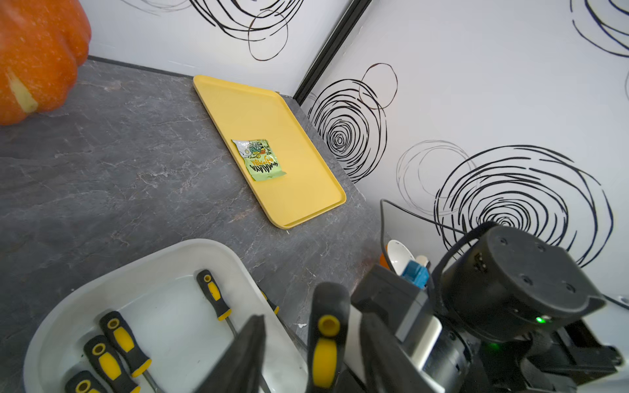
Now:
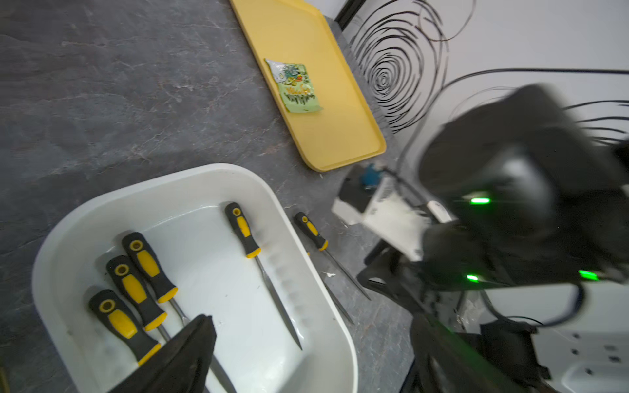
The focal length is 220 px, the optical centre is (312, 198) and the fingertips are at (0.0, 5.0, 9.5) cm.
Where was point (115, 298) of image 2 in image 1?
[90, 378]
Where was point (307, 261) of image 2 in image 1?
[273, 318]
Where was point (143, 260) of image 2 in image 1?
[119, 336]
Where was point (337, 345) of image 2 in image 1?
out of view
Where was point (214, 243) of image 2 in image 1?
[187, 309]
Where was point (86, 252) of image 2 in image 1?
[67, 338]
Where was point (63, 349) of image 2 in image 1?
out of view
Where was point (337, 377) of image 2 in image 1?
out of view
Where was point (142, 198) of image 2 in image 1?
[120, 280]
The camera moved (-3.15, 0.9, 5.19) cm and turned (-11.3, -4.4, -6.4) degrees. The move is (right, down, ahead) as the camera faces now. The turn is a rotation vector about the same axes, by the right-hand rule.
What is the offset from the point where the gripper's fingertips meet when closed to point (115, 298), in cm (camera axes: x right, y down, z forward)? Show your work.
Match in image 1: (90, 378)
Lens distortion: small
Corrected for the turn = (90, 378) rotated by (11.3, 4.4, 6.4) degrees = (130, 287)
Disparity in x = 130 - 115 = 15 px
Pixels from centre = 130 - 312 = -182 px
Depth = (focal length * move right - pixels from centre * move ahead) / disparity = (220 * (-3.15) - (-182) * 5.19) / 15 = (-693 - (-944.58)) / 15 = 251.58 / 15 = 16.8 cm
Right of the camera ≈ -15.1 cm
Down from the camera ≈ 7.2 cm
From the fingertips = (right, down, depth) - fingertips = (-15.1, 7.2, 16.8) - (0.0, 5.0, 9.5) = (-15.1, 2.2, 7.3) cm
Would the fingertips close on that exact spot? no
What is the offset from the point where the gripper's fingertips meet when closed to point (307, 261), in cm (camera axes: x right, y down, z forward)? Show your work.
Match in image 1: (273, 318)
Lens distortion: small
Corrected for the turn = (273, 318) rotated by (11.3, 4.4, 6.4) degrees = (283, 262)
Disparity in x = 283 - 307 = -24 px
Pixels from centre = 283 - 312 = -29 px
Depth = (focal length * move right - pixels from centre * move ahead) / disparity = (220 * (-3.15) - (-29) * 5.19) / (-24) = (-693 - (-150.51)) / (-24) = -542.49 / (-24) = 22.6 cm
Right of the camera ≈ -0.5 cm
Down from the camera ≈ 6.0 cm
From the fingertips = (right, down, depth) - fingertips = (-0.5, 6.0, 22.6) - (0.0, 5.0, 9.5) = (-0.5, 1.0, 13.1) cm
Would the fingertips close on that exact spot? no
